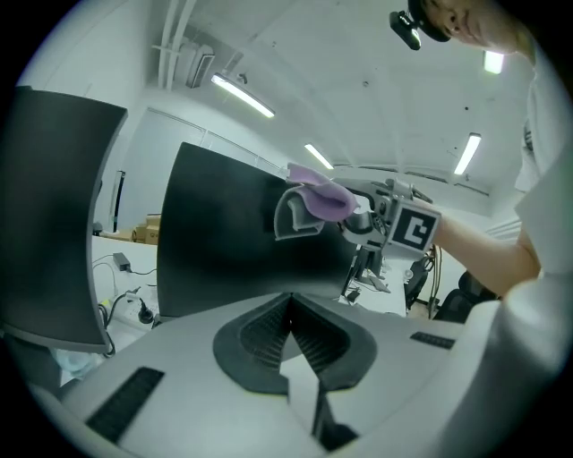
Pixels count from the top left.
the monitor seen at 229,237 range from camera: 0.23 m
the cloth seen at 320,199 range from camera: 0.19 m
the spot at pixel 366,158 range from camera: 3.67 m
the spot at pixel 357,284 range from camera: 1.02 m
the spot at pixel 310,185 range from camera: 0.19 m
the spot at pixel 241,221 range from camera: 0.23 m
